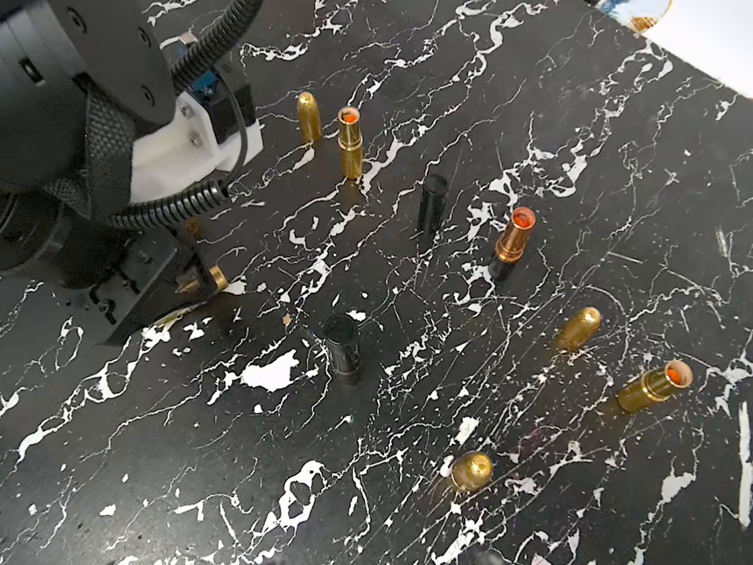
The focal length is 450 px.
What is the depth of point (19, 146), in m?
0.129
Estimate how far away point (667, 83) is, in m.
0.437
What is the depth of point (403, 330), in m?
0.345
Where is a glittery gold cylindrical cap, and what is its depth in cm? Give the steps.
Location: (579, 328)
Edge pixels: (561, 349), (598, 309)
Apparent size = sqrt((598 - 561)**2 + (349 - 309)**2) = 54 px
True size ~ 4.0 cm
Depth = focal length * true size / apparent size = 450 * 4.0 / 54 = 33.3 cm
